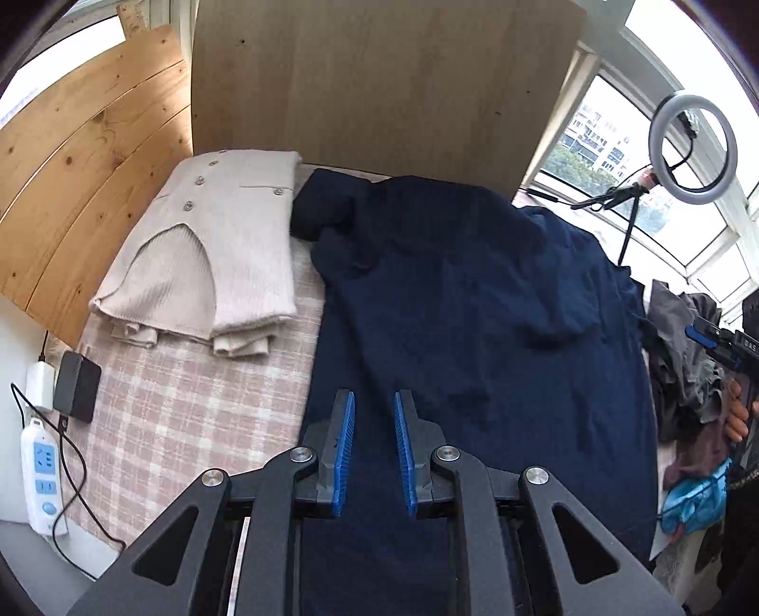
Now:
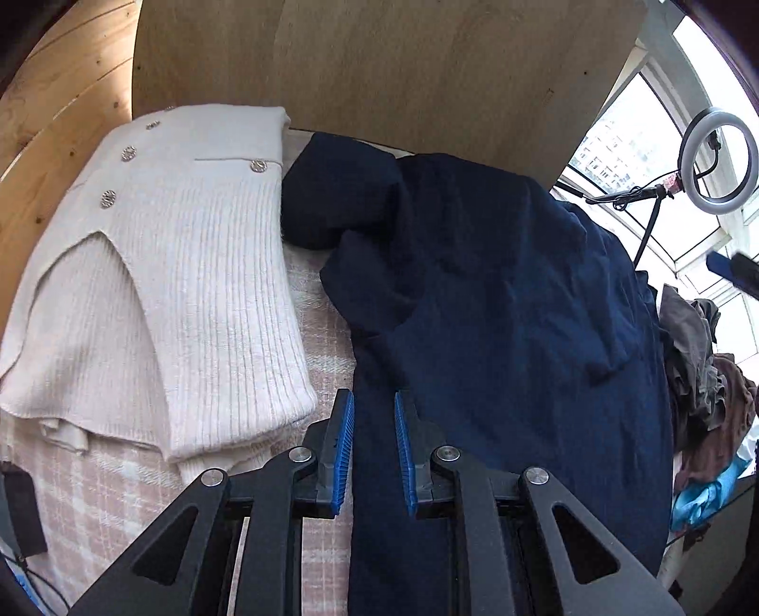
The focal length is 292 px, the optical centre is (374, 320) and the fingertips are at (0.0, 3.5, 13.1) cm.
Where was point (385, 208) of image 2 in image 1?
[352, 215]
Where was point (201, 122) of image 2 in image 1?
[244, 162]
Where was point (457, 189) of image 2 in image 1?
[411, 200]
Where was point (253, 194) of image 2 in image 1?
[274, 208]
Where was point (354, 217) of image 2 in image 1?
[333, 220]
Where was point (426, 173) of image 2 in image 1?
[391, 189]
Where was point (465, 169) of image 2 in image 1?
[423, 184]
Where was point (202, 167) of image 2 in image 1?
[245, 191]
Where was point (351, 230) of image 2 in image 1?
[328, 227]
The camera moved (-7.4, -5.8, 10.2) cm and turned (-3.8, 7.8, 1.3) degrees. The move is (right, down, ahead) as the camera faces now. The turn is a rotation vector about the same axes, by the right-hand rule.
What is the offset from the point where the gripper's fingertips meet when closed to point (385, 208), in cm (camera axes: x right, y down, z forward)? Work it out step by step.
Same point in image 1: (352, 215)
Lens distortion: small
Corrected for the turn = (352, 215) rotated by (3.8, -7.8, -1.3) degrees = (307, 191)
Disparity in x = 307 - 385 = -78 px
Pixels from centre = 307 - 374 = -67 px
Depth = (focal length × move right - pixels from centre × move ahead) / disparity = (292 × (-7.4) - (-67) × 10.2) / (-78) = (-2160.8 - (-683.4)) / (-78) = -1477.4 / (-78) = 18.9 cm
Right of the camera ≈ 0.7 cm
Down from the camera ≈ -7.6 cm
From the fingertips = (right, down, depth) - fingertips = (0.7, -7.6, 18.9) - (0.0, 3.5, 13.1) = (0.7, -11.1, 5.8) cm
Would the fingertips close on that exact spot? no
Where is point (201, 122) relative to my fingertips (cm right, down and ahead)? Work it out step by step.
Same point in image 1: (244, 162)
Lens distortion: too large to triangulate
Depth by eye ≈ 14.5 cm
Right of the camera ≈ -12.4 cm
Down from the camera ≈ -14.2 cm
From the fingertips = (right, down, depth) - fingertips = (-12.4, -14.2, 14.5) - (0.0, 3.5, 13.1) = (-12.4, -17.7, 1.4) cm
Would the fingertips close on that exact spot? no
